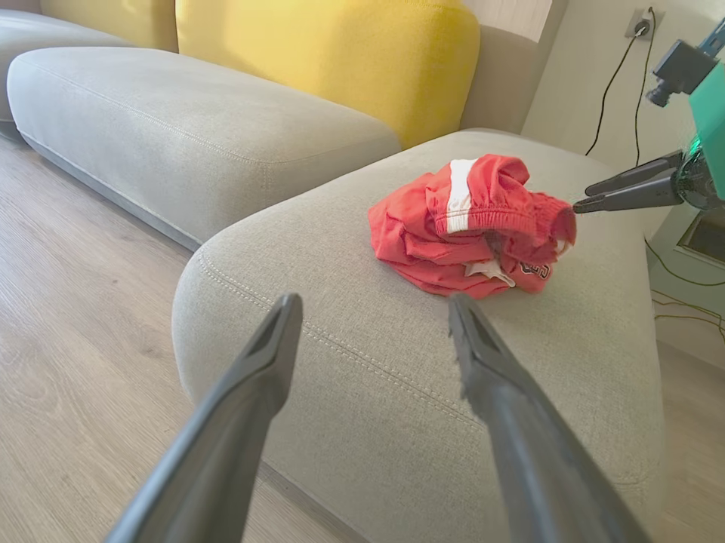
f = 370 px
[request] Say the depth of the yellow back cushion @ 328,60.
[reply] approximately 1.12 metres
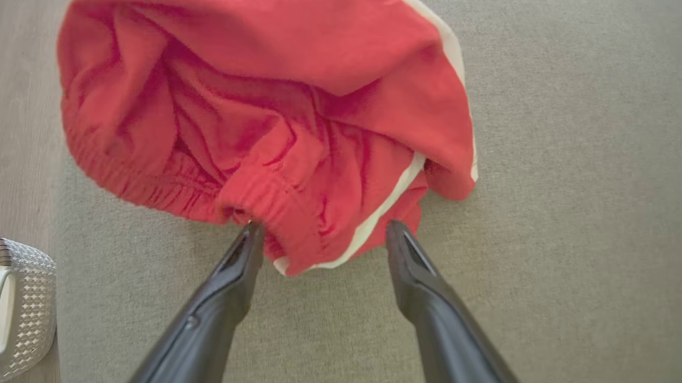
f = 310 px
[request] Say the depth of the spot at 196,117.
[reply] approximately 0.14 metres
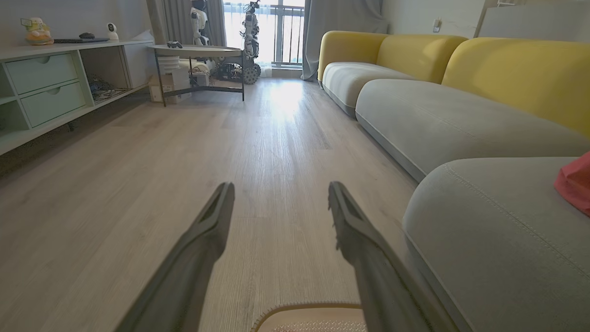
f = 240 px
[request] Say the depth of the round side table @ 197,53.
[reply] approximately 1.90 metres
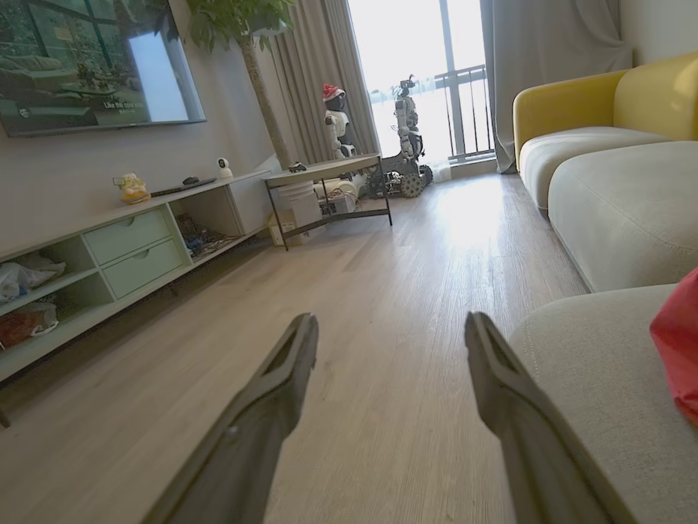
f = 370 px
[request] Say the depth of the grey-green seat @ 606,385.
[reply] approximately 0.32 metres
